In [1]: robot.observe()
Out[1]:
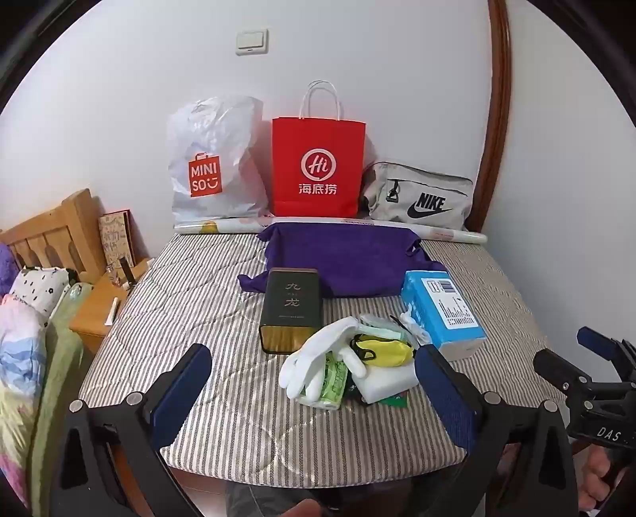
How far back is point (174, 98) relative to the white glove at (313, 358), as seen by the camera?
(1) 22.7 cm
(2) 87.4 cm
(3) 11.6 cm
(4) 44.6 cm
1
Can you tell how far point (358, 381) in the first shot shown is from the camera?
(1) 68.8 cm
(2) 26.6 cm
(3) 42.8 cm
2
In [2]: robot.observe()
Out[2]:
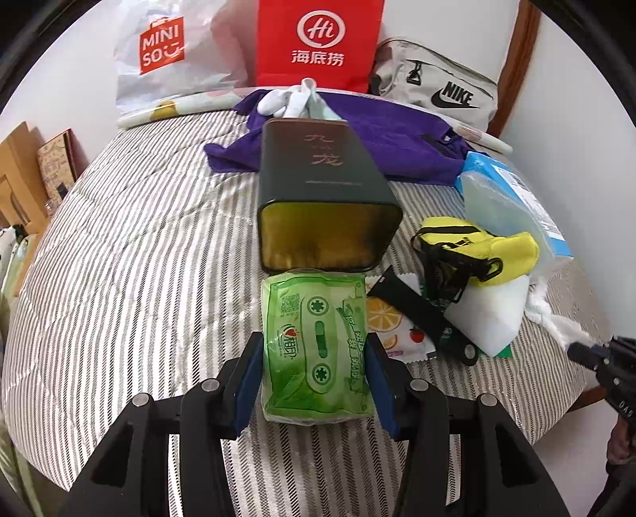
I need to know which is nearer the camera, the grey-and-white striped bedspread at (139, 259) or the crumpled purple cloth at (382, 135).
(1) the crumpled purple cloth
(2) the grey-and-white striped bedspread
2
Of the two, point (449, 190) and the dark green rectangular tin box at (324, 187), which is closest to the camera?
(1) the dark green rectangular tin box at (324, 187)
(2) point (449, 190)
1
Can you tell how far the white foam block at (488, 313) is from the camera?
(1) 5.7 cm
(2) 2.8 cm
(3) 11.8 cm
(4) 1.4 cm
3
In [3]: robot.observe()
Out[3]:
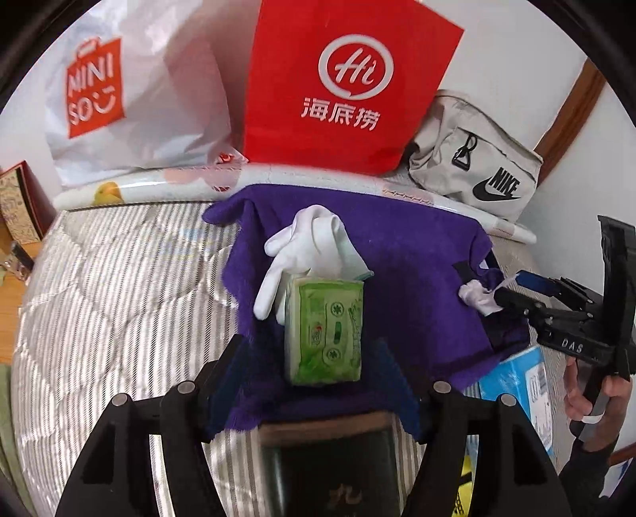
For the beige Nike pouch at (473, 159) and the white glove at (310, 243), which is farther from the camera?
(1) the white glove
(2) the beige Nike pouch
2
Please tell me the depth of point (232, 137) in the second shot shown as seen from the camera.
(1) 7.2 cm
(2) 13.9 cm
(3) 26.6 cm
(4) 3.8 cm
3
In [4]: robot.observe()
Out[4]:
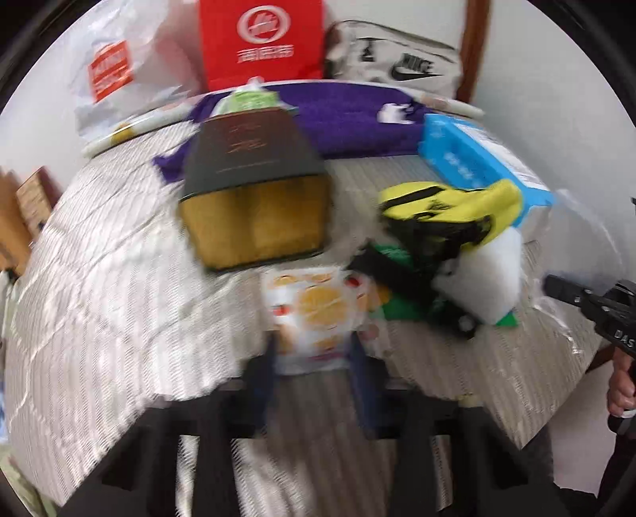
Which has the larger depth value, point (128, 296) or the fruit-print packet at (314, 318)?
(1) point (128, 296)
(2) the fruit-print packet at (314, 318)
1
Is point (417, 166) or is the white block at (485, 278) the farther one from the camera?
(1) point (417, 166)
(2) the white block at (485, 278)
1
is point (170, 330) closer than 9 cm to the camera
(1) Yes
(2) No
2
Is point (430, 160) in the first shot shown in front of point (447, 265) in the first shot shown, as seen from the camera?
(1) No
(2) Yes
1
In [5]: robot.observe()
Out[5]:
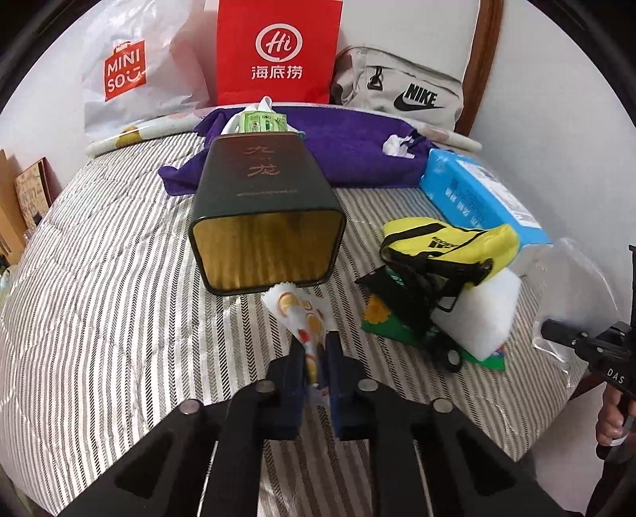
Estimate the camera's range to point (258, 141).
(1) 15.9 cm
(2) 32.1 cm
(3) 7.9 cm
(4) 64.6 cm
1
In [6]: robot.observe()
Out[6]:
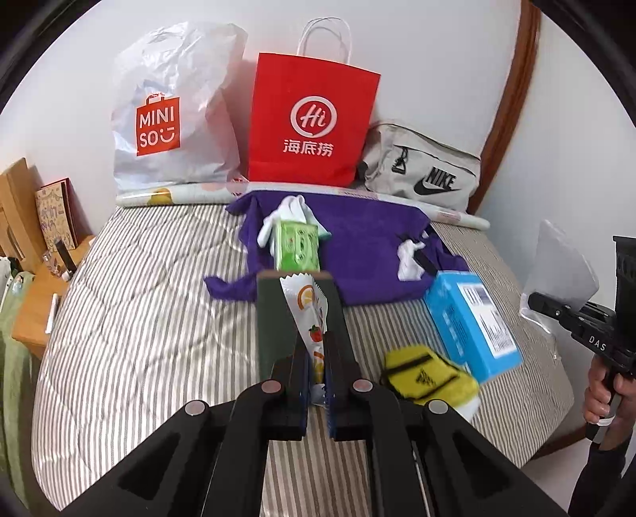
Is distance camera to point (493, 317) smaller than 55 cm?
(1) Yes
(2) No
1
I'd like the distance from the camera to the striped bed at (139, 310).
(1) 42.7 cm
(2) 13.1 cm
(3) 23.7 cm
3
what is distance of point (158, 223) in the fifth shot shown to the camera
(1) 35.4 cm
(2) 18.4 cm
2
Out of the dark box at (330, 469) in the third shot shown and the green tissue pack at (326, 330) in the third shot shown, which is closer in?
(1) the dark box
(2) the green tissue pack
1
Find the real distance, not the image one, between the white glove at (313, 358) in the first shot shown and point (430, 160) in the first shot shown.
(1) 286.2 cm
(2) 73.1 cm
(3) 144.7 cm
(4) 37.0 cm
2
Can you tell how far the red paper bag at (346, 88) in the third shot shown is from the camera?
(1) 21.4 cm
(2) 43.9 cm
1
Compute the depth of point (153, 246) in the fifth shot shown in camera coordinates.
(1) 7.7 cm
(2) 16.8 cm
2
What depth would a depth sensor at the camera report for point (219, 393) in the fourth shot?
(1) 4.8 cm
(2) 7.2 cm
2
